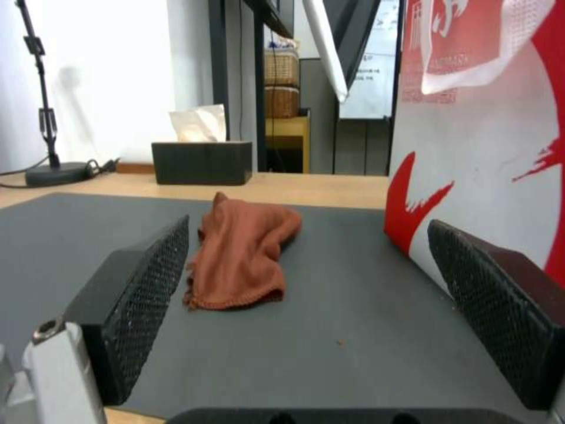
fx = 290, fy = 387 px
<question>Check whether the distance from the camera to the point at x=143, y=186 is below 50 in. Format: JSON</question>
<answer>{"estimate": true}</answer>
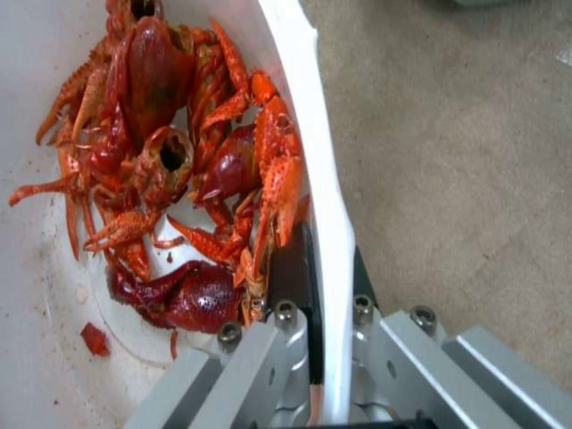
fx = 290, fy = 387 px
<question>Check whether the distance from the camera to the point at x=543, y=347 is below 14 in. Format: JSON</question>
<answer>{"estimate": false}</answer>
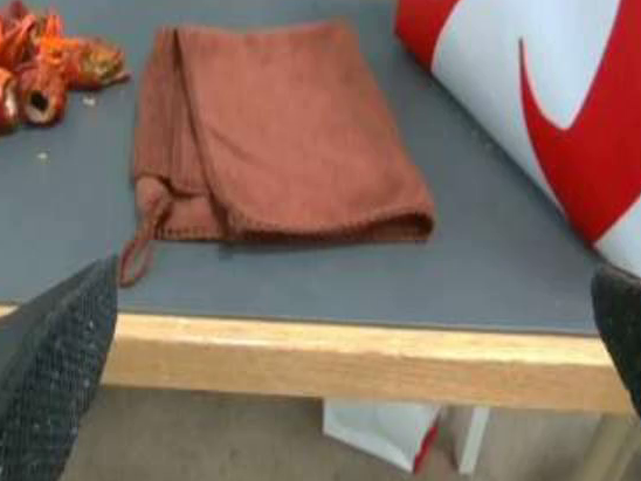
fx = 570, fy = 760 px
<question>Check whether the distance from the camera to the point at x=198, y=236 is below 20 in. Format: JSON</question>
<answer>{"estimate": true}</answer>
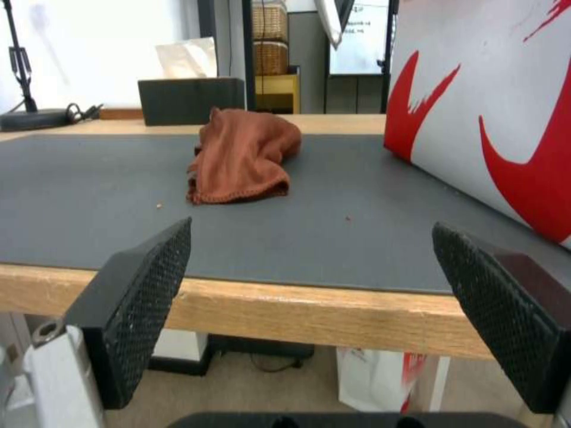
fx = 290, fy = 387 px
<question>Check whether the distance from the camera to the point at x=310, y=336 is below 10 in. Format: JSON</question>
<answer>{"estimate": true}</answer>
